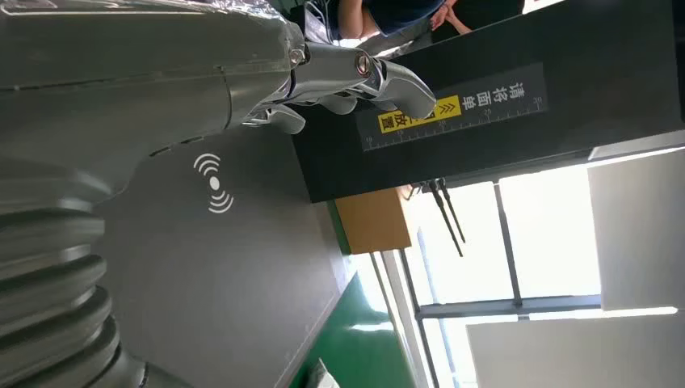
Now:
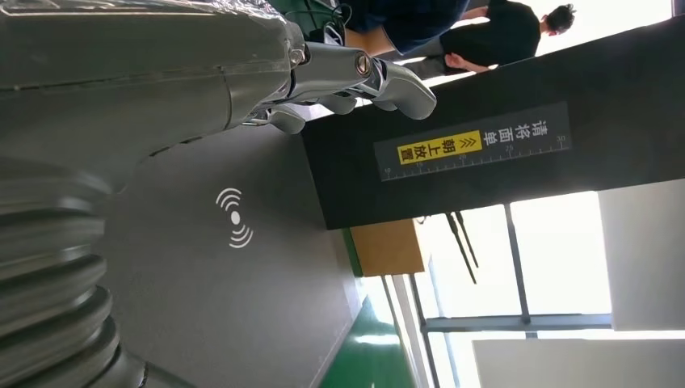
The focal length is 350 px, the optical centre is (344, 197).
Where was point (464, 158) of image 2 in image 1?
[443, 123]
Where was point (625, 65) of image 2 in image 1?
[598, 22]
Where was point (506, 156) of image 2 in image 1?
[485, 120]
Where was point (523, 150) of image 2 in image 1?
[501, 113]
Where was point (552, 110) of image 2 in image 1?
[528, 71]
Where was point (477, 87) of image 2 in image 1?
[457, 50]
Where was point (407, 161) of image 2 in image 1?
[388, 129]
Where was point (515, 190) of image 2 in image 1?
[495, 154]
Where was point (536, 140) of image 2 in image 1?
[514, 102]
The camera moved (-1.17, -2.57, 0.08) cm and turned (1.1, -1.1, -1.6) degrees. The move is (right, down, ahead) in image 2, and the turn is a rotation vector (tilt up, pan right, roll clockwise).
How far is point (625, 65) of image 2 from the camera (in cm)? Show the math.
Same point in image 1: (598, 22)
Lens distortion: small
Corrected for the turn = (598, 22) rotated by (-1.1, 1.1, 1.6) degrees = (611, 35)
Disparity in y = 35 − 65 = -30 px
Pixels from centre = 35 − 197 = -162 px
Depth = (focal length × move down − pixels from centre × move ahead) / disparity = (350 × (-2.57) − (-162) × 0.08) / (-30) = (-899.5 − (-12.96)) / (-30) = -886.54 / (-30) = 29.6 cm
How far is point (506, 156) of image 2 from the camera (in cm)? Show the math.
Same point in image 1: (485, 120)
Lens distortion: small
Corrected for the turn = (485, 120) rotated by (-1.1, 1.1, 1.6) degrees = (494, 130)
Disparity in y = 130 − 156 = -26 px
Pixels from centre = 130 − 197 = -67 px
Depth = (focal length × move down − pixels from centre × move ahead) / disparity = (350 × (-2.57) − (-67) × 0.08) / (-26) = (-899.5 − (-5.36)) / (-26) = -894.14 / (-26) = 34.4 cm
